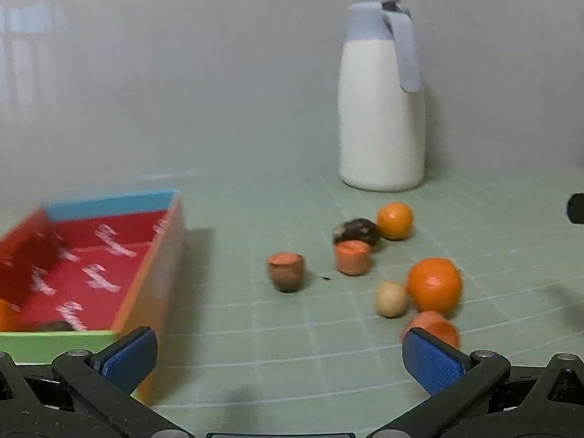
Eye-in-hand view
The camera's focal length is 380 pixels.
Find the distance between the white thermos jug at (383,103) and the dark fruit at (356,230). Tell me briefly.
Around 21.7 centimeters, point to point.

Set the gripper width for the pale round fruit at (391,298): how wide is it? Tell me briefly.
It's about 2.3 centimeters across.

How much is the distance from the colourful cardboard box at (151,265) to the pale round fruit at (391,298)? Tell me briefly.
Close to 15.9 centimeters.

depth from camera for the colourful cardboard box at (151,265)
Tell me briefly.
Around 22.9 centimeters.

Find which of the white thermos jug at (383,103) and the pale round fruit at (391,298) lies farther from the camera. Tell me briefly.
The farther one is the white thermos jug.

